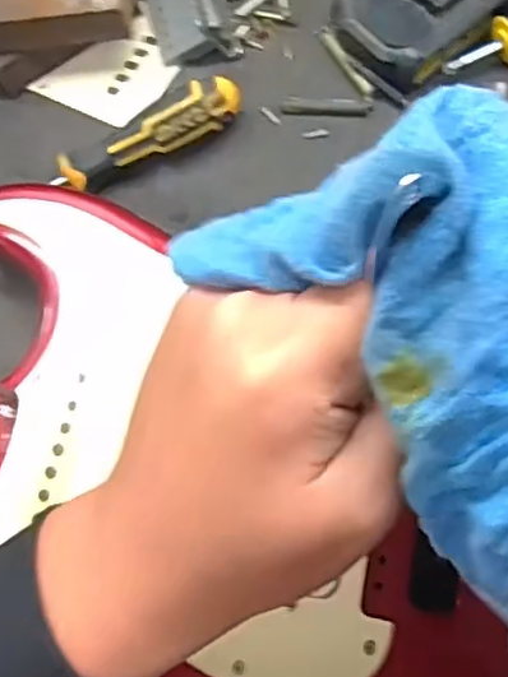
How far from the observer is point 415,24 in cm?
41.5

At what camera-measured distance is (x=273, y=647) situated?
1.035 ft

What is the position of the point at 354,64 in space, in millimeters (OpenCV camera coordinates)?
(61, -168, 435)

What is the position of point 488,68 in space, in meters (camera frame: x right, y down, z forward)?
(0.146, -0.169, 0.434)

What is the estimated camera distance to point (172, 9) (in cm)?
46.2

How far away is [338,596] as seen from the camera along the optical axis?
0.32 meters

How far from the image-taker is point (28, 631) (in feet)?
0.80

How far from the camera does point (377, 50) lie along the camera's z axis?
1.377ft

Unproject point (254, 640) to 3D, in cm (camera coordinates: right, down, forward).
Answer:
(0.2, 12.2, 31.7)

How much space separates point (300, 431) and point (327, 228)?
5.5 centimetres

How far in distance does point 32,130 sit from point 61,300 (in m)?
0.16

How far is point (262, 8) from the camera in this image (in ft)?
1.54

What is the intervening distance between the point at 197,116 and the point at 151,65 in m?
0.08

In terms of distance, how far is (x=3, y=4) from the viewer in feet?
1.42

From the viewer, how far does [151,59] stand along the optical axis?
47.4cm
